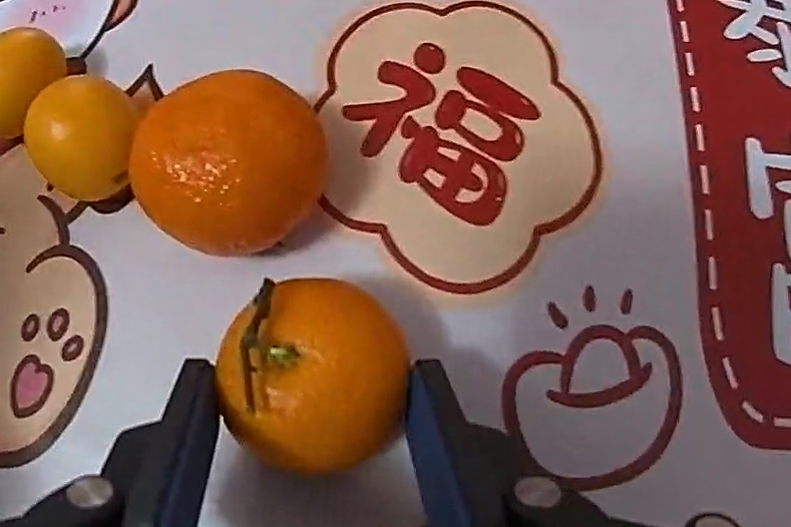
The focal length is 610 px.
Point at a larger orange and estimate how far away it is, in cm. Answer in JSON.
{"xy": [228, 156], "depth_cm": 12.5}
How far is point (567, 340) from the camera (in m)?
0.132
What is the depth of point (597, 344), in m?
0.130
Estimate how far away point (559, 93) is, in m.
0.159
